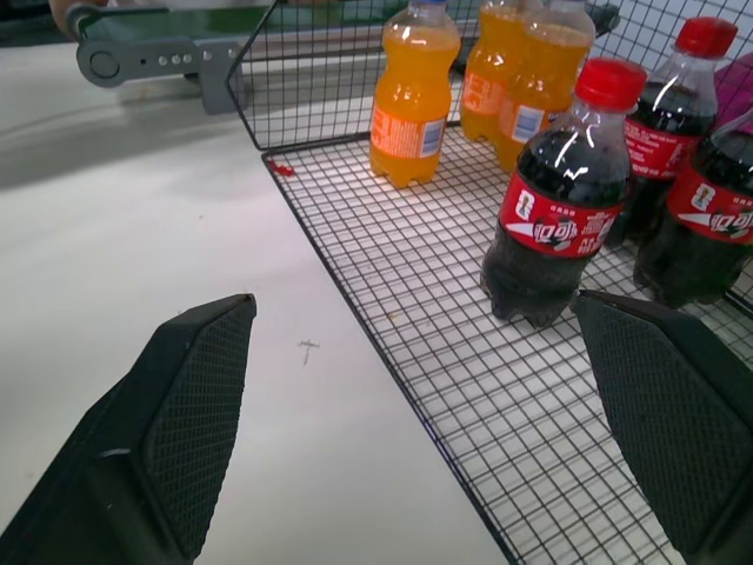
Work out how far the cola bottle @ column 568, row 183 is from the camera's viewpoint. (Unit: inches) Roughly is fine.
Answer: Somewhere near 9 in.
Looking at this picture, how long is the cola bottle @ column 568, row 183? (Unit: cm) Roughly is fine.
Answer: Around 14 cm long.
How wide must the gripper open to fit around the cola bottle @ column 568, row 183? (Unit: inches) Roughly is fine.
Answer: My estimate is 2 in.
